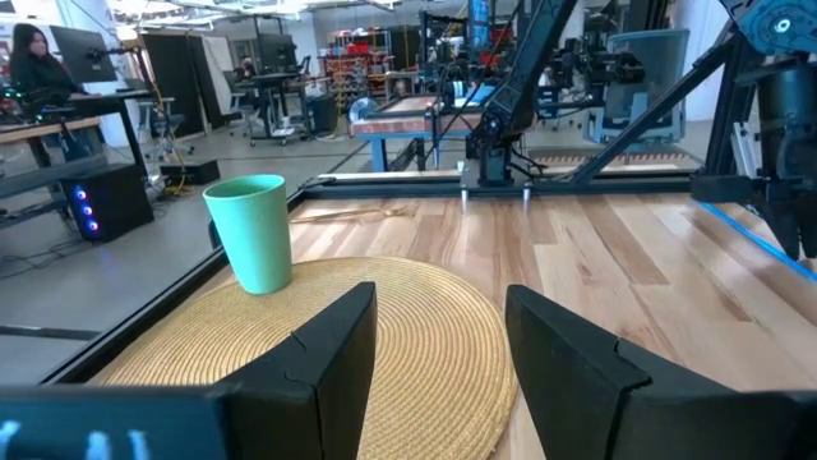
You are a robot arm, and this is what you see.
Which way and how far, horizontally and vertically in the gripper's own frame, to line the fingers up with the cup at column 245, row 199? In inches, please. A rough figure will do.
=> left: 7 inches and down: 2 inches
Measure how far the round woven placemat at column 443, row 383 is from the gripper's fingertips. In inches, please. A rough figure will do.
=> 9 inches
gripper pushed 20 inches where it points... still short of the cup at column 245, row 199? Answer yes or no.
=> no
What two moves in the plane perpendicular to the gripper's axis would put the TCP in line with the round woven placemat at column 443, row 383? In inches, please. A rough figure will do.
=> right: 1 inch, down: 7 inches
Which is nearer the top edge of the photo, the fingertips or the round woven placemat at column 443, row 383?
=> the fingertips
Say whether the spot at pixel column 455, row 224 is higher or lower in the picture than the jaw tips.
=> higher
